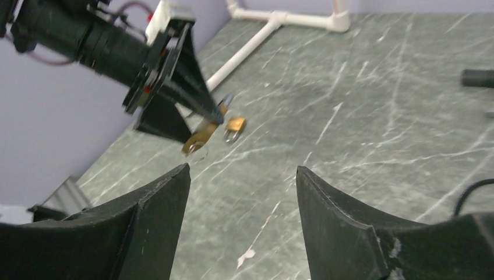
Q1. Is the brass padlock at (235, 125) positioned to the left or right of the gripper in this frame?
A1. From what I can see, left.

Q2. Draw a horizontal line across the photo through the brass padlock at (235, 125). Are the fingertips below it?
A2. Yes.

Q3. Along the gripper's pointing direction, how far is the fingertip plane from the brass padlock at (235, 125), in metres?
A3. Around 0.271 m forward.

